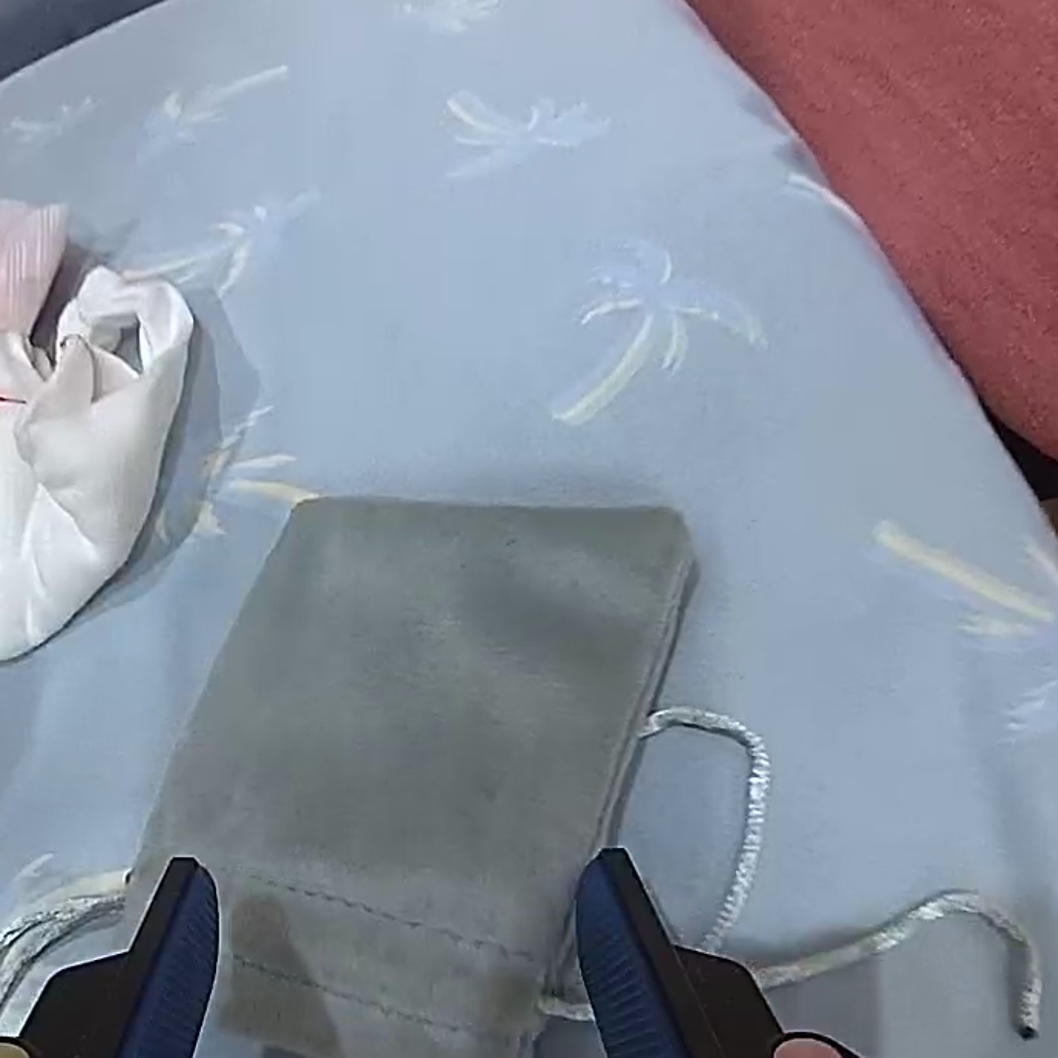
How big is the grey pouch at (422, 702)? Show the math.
True size ≈ 9.1 cm
Opposite edges: (302, 1052), (490, 507)
Size in the image = √((490 − 302)² + (1052 − 507)²) = 577 px
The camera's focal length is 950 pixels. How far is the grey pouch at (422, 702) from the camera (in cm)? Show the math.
Depth = focal length × true size / size in the image = 950 × 9.1 / 577 = 15.0 cm
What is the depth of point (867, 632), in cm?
13.7
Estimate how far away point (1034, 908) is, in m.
0.111
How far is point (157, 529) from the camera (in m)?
0.196
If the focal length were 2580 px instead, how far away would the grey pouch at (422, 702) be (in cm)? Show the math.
Depth = focal length × true size / size in the image = 2580 × 9.1 / 577 = 40.7 cm
